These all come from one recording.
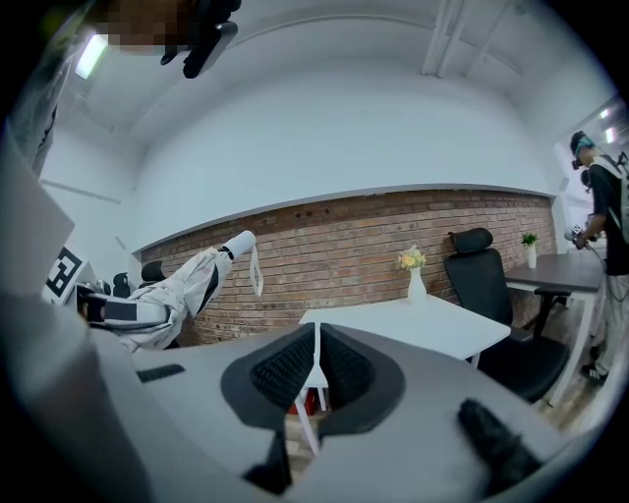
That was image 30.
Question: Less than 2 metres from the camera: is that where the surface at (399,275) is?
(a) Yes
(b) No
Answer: a

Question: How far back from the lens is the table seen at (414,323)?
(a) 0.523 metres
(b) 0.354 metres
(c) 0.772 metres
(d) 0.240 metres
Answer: a

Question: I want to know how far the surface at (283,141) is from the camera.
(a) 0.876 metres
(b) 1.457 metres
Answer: a

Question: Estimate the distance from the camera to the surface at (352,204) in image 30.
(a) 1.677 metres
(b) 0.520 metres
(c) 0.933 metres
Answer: c

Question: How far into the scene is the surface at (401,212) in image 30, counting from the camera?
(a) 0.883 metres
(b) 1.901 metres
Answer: a

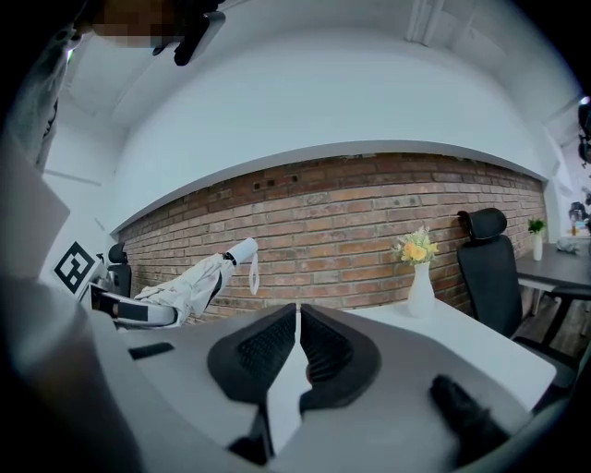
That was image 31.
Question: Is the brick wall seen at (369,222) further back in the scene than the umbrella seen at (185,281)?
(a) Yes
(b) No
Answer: a

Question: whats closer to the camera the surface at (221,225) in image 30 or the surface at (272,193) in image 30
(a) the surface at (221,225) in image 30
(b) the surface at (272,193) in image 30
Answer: b

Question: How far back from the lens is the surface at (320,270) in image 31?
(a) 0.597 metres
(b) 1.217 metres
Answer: a

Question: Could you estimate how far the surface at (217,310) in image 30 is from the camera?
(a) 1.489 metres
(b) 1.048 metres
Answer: b

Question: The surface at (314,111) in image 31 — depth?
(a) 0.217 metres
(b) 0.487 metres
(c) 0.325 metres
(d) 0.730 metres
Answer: b

